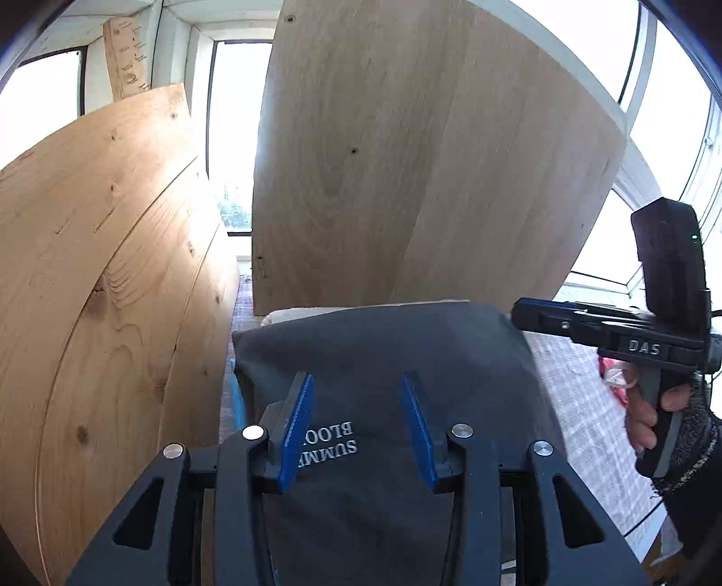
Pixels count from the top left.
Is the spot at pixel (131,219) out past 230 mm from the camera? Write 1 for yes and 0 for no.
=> 0
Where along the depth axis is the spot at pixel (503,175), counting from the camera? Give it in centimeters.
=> 25 cm.
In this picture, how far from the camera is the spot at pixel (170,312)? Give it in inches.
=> 7 in.
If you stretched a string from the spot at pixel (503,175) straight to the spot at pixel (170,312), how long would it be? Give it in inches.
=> 13 in.
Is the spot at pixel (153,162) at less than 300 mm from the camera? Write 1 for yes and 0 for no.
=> 1
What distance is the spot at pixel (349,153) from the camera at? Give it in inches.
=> 8 in.
